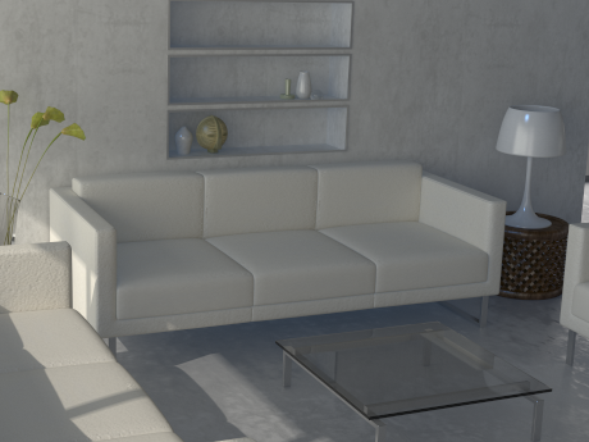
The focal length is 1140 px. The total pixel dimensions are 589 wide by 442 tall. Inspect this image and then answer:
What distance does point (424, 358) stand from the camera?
13.9 feet

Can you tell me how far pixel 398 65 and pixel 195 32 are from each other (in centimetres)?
103

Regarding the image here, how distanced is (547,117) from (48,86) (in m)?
2.37

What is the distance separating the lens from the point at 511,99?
19.6 ft

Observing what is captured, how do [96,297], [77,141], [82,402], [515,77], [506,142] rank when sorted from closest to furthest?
[82,402] → [96,297] → [77,141] → [506,142] → [515,77]

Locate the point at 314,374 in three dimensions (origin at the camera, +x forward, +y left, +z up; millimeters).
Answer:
(4067, -71, -550)

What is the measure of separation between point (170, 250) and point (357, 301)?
0.83m

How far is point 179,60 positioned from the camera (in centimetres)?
539

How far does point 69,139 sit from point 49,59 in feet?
1.19

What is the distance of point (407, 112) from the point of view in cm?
573

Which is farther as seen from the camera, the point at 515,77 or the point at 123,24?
the point at 515,77

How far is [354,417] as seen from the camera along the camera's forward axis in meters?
4.17

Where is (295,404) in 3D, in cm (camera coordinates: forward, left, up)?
(426, 0, -69)

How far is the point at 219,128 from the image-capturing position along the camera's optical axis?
5.38m

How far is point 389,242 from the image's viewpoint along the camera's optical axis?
5126 mm

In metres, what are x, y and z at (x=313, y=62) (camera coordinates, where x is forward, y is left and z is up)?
(5.68, -0.09, 0.80)

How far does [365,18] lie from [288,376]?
1.96 meters

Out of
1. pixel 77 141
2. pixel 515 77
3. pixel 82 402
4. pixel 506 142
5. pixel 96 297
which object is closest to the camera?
pixel 82 402

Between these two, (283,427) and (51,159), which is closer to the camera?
(283,427)

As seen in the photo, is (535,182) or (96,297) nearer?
(96,297)

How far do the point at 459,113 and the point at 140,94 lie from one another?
1.71m

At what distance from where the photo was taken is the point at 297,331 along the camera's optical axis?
5066mm

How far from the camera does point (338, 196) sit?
5.40 m
